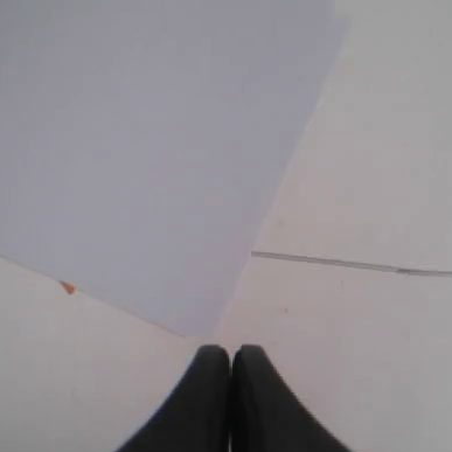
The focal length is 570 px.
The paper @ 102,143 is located 26 cm from the end effector's fingertips.
